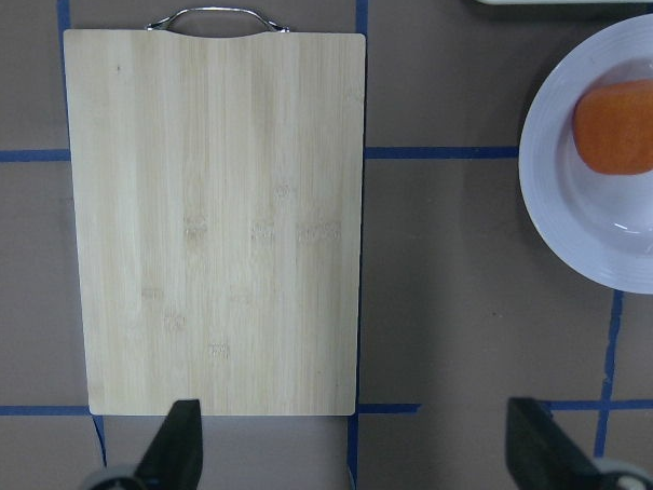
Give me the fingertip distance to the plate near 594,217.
I'd put it at 36 centimetres.

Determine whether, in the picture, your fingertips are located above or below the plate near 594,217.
The fingertips appear below the plate near 594,217 in the picture.

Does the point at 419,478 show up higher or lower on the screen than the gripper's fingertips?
In the photo, the point at 419,478 appears lower than the gripper's fingertips.

